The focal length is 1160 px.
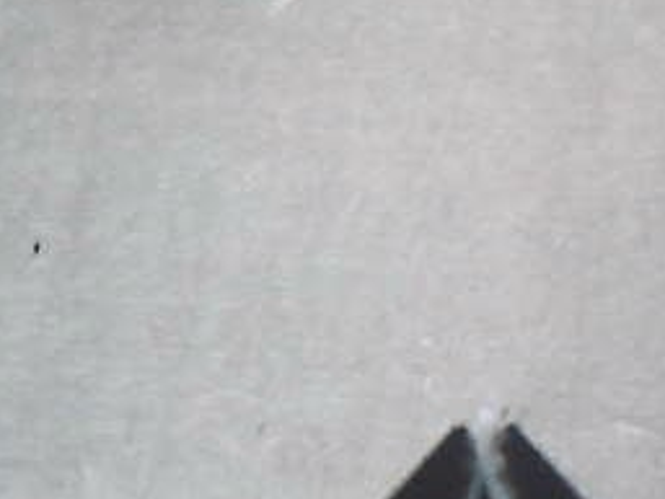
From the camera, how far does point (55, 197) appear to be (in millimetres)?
429

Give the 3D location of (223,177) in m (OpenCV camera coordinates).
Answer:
(-0.038, -0.026, 0.426)

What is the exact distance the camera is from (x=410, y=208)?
0.413 m

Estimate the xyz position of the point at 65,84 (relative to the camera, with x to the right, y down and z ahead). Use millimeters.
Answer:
(-97, -61, 447)

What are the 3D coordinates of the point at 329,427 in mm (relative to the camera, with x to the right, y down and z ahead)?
(-1, 58, 386)

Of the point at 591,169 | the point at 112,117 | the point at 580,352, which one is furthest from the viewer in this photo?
the point at 112,117

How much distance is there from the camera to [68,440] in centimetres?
39.4

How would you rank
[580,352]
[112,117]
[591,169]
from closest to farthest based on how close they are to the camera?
[580,352], [591,169], [112,117]

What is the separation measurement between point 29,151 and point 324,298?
12.2cm

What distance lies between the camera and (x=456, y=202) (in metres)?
0.412

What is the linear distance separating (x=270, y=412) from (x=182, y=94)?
0.415ft

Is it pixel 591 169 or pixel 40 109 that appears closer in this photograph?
pixel 591 169

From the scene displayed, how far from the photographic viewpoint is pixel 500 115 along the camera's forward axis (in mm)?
423

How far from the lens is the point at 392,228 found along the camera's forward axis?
16.17 inches

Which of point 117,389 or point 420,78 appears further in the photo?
point 420,78

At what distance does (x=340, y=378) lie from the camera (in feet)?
1.286

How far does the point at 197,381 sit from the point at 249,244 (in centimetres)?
5.1

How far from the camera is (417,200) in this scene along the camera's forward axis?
16.29 inches

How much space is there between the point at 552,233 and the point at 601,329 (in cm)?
3.9

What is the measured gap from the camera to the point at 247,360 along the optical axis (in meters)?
0.398

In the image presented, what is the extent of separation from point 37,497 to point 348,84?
0.582 ft

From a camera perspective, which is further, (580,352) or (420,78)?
(420,78)

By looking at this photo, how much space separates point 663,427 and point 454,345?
0.075 meters
